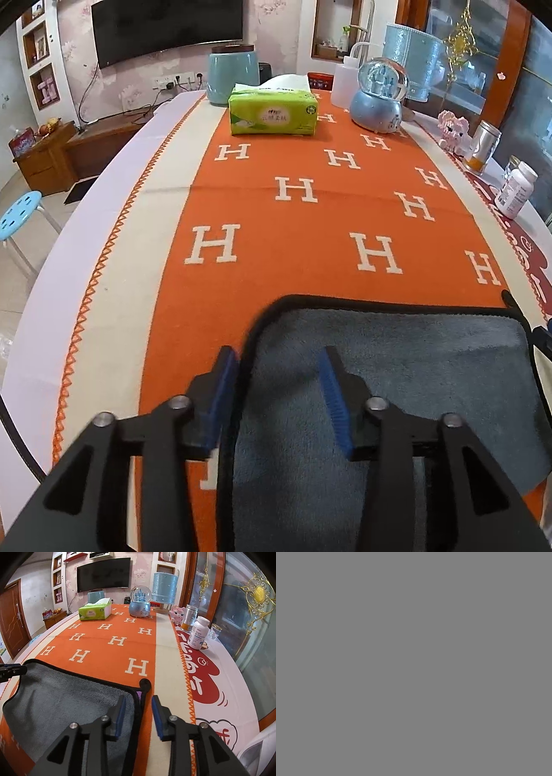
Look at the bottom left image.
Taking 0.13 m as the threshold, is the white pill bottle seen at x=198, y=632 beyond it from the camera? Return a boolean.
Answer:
true
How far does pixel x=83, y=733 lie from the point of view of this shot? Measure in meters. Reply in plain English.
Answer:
The depth of pixel x=83, y=733 is 0.063 m.
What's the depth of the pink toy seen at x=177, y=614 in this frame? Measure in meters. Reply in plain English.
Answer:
The camera depth at the pink toy seen at x=177, y=614 is 0.413 m.
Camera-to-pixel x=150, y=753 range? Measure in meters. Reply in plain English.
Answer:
In camera coordinates, pixel x=150, y=753 has a depth of 0.110 m.
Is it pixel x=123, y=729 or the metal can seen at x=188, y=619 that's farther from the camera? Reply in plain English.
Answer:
Of the pair pixel x=123, y=729 and the metal can seen at x=188, y=619, the one farther out is the metal can seen at x=188, y=619.
